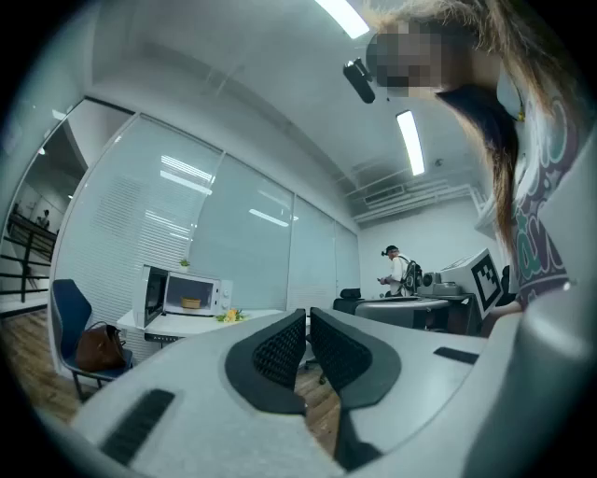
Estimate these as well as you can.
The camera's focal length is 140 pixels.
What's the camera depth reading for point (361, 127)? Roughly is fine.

1.8 m

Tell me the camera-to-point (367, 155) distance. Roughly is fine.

2.2 m

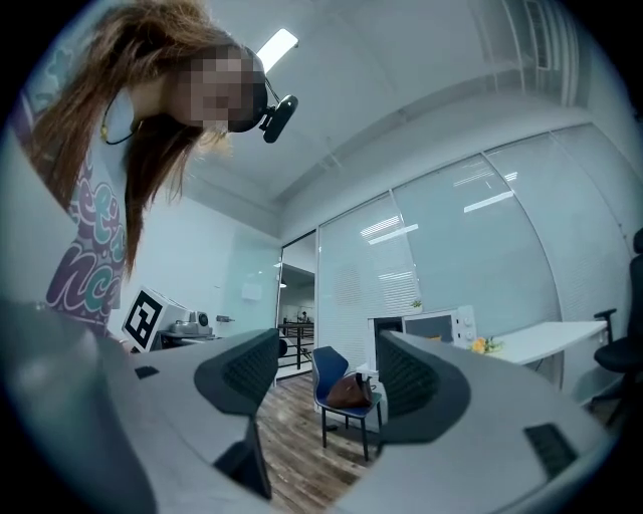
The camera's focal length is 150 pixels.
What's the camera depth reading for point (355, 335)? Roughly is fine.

1.3 m

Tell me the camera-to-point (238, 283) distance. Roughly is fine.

1.9 m

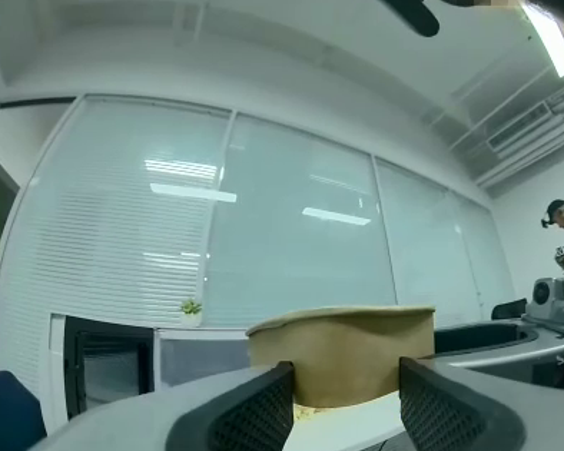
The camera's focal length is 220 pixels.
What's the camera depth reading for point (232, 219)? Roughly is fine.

1.1 m

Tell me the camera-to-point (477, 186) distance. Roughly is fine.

2.2 m

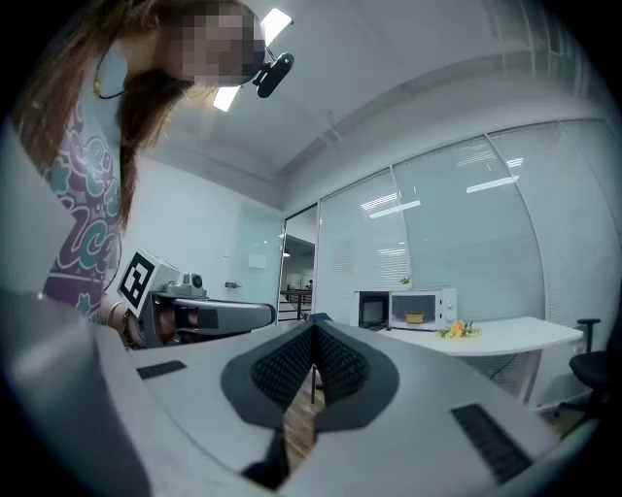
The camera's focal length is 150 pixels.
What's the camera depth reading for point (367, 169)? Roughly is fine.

1.6 m

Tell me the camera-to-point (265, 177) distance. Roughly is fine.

2.6 m

